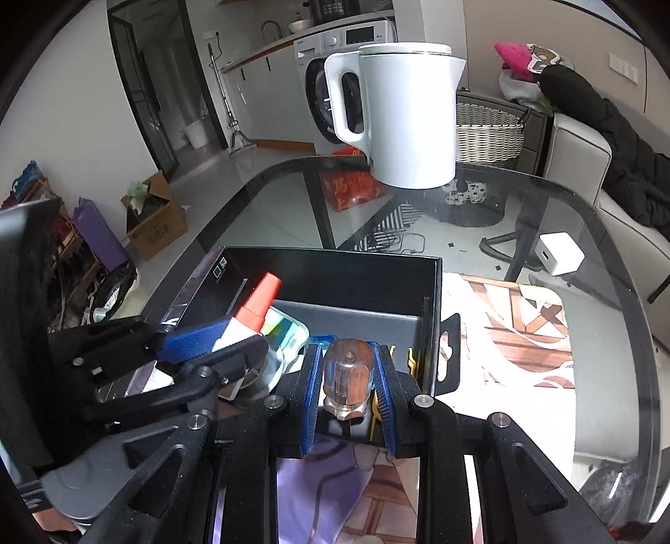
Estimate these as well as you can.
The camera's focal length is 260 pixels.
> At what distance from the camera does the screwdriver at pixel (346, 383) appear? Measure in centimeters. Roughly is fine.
12 cm
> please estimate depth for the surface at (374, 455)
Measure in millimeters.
154 mm
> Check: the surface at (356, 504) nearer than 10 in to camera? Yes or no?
yes
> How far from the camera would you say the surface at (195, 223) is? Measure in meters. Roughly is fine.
1.31 m
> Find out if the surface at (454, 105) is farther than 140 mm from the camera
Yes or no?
yes
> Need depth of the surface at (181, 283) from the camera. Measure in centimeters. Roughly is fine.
33 cm
